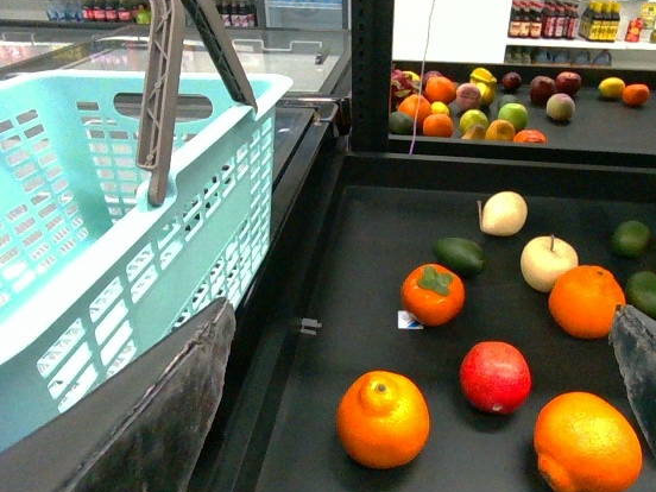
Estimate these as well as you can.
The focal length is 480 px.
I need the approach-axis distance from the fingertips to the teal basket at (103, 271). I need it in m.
about 0.107 m
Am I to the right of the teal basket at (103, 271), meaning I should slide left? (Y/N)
Y
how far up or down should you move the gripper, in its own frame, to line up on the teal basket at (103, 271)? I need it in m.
down: 0.067 m
